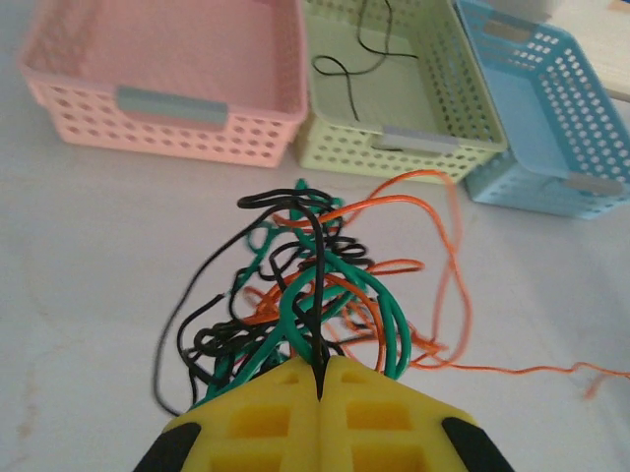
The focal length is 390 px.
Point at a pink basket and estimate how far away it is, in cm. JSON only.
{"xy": [200, 79], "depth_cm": 40.9}
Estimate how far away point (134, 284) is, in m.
0.297
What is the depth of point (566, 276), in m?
0.444
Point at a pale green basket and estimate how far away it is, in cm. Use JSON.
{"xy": [427, 107], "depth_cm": 50.8}
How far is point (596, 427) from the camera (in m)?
0.360
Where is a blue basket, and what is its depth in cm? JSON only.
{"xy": [576, 135], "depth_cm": 53.8}
